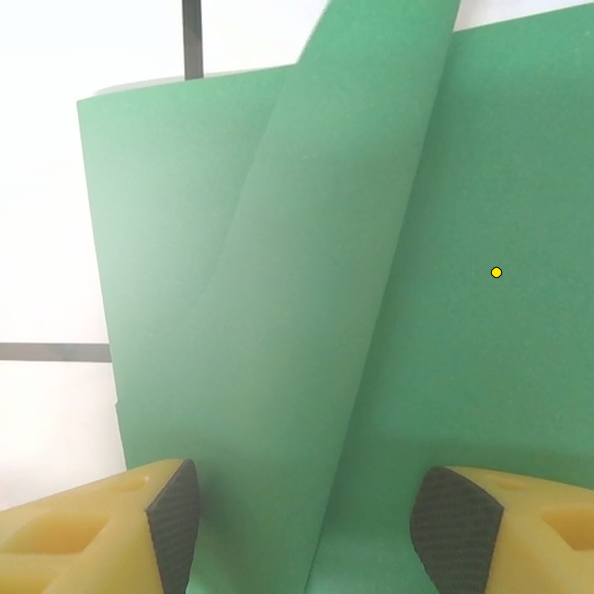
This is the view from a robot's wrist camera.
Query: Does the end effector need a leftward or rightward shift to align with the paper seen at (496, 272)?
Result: right
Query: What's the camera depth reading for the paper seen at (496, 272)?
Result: 3.0 inches
